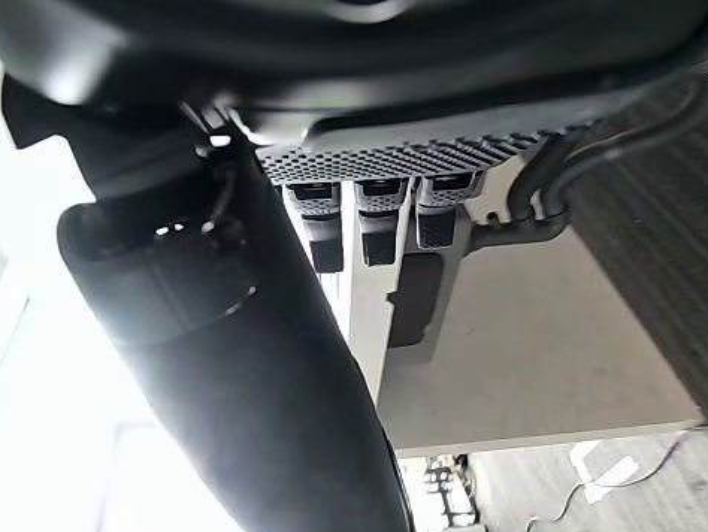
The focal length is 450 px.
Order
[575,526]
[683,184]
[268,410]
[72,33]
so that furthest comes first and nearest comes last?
[575,526] → [683,184] → [268,410] → [72,33]

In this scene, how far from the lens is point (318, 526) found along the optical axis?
7.2 centimetres

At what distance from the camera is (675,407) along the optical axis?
91.2 centimetres

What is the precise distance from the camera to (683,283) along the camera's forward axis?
99.1cm

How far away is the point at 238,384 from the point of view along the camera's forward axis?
0.06 meters

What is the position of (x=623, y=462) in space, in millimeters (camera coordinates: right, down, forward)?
(708, 520, 1208)

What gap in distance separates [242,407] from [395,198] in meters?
0.11

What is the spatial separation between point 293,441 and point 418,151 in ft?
0.19

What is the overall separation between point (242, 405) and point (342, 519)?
0.03m

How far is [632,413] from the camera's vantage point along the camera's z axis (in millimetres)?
898

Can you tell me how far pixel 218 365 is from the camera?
0.06m

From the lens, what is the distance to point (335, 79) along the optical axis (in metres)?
0.05

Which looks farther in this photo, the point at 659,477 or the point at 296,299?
the point at 659,477

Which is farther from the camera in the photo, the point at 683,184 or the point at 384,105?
the point at 683,184

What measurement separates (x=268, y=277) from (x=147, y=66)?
0.03 m

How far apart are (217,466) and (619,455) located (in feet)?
4.73

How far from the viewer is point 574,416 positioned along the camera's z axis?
885mm

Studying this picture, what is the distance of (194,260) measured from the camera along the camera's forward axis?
56 millimetres

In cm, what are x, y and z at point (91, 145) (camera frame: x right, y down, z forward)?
(-3.1, -1.4, 5.1)

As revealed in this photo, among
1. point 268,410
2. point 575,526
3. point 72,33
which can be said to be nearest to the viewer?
point 72,33

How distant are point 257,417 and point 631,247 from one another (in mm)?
1250

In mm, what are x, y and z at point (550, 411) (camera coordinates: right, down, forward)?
(380, 285, 888)

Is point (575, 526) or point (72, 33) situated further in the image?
point (575, 526)
